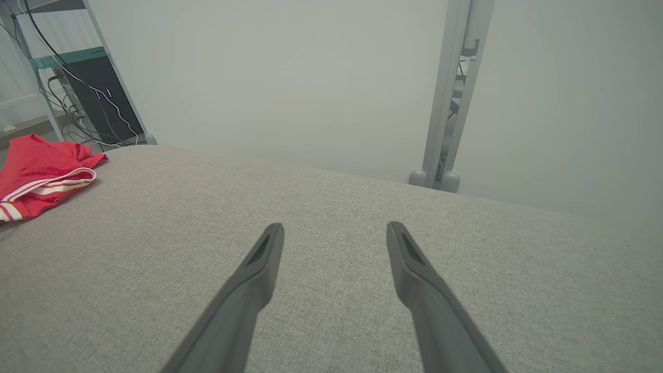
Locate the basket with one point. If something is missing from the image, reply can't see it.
can't see it
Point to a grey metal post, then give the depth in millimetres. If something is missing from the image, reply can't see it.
443,93, 505 mm
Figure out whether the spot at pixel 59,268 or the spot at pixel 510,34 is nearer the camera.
the spot at pixel 59,268
